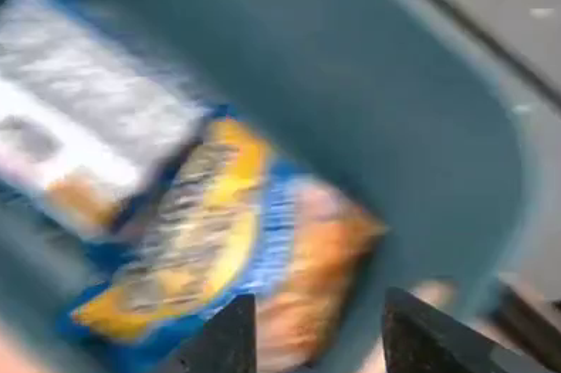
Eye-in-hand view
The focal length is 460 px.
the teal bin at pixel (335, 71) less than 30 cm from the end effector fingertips Yes
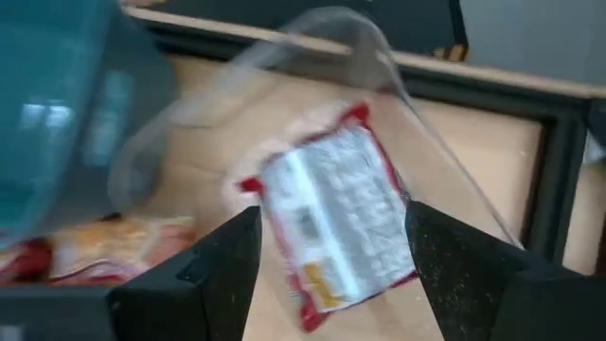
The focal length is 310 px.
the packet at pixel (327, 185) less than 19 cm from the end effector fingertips Yes
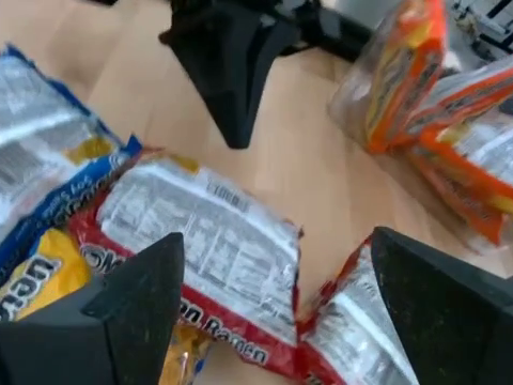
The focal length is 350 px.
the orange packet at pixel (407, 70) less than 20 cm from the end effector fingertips No
